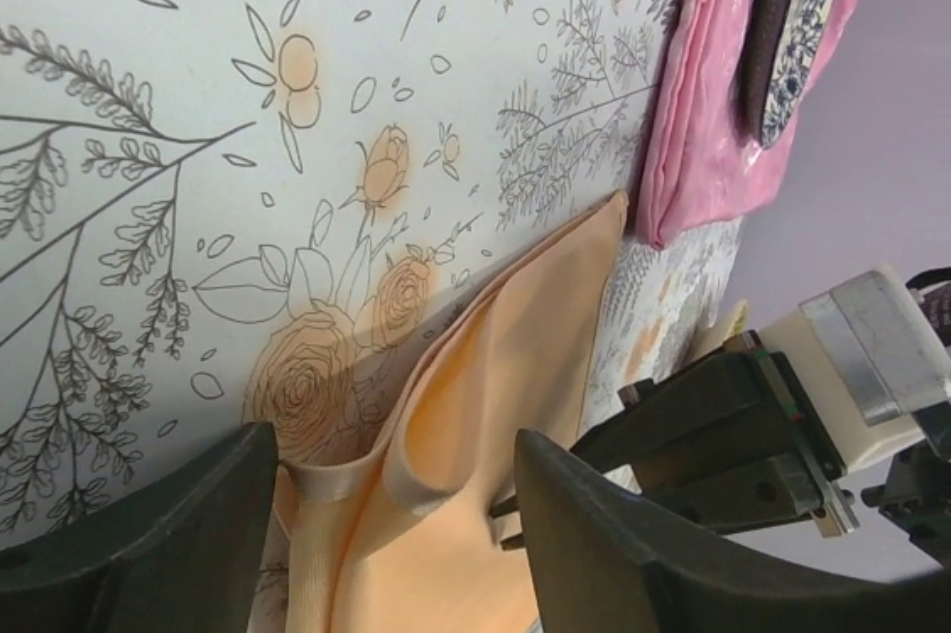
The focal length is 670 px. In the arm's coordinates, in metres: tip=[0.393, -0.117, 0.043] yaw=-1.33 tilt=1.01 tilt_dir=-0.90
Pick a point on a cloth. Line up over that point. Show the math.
Cloth: at (711, 167)
Going straight down, the gripper lands at: (304, 404)
Error right in the image ≈ 0.369 m
Error up in the image ≈ -0.011 m, after correcting for the viewing angle (in raw pixels, the point is above the landing spot)
Image right, in the arm's axes = (cos(yaw), sin(yaw)) = (cos(-1.33), sin(-1.33)) = (0.238, -0.971)
Image up, in the arm's axes = (-sin(yaw), cos(yaw)) = (0.971, 0.238)
Move = error right * image right + error up * image up = 0.369 * (0.238, -0.971) + (-0.011) * (0.971, 0.238) = (0.077, -0.361) m
Target = tip + move = (0.393, -0.117) + (0.077, -0.361) = (0.470, -0.478) m
Distance to move = sqrt(0.077^2 + (-0.361)^2) = 0.369 m
Lined up before moving (within 0.02 m)? 0.369 >= 0.02, so no
